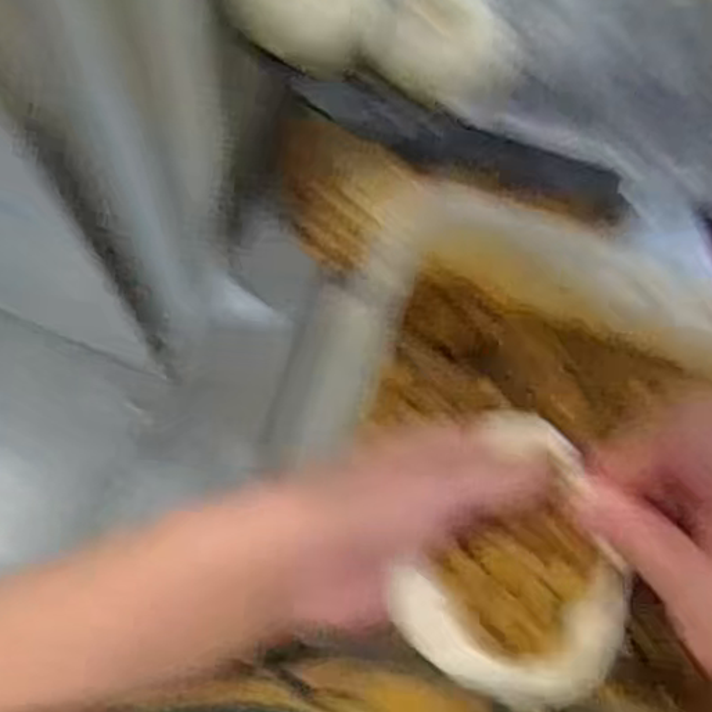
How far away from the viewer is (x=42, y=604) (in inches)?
11.30

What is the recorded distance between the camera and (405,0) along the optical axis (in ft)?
1.567

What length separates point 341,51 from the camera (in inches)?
19.03

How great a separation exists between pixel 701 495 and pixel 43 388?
50.46 inches

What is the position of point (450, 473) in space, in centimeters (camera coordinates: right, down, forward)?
(3.7, 4.7, 36.4)

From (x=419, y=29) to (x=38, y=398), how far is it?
1140 millimetres

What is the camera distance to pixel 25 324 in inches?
56.00

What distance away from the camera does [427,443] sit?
1.201 ft

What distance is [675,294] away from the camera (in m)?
0.488

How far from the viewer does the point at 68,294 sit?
143.4 cm

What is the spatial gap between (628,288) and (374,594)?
23.2 centimetres

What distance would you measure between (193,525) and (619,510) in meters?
0.160

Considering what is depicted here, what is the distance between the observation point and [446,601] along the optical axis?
0.359m

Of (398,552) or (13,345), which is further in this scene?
(13,345)

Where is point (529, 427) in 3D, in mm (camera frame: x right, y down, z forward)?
(68, 29, 366)

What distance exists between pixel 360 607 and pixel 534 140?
0.274 m

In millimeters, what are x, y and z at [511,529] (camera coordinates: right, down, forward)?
(61, 69, 362)

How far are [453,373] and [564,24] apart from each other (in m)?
0.204

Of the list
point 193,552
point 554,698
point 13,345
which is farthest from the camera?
point 13,345

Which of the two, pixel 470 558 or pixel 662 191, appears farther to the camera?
pixel 662 191

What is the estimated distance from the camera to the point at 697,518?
1.100ft

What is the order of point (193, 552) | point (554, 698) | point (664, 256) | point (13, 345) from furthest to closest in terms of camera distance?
point (13, 345) > point (664, 256) > point (554, 698) > point (193, 552)

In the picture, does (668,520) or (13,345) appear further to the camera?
(13,345)
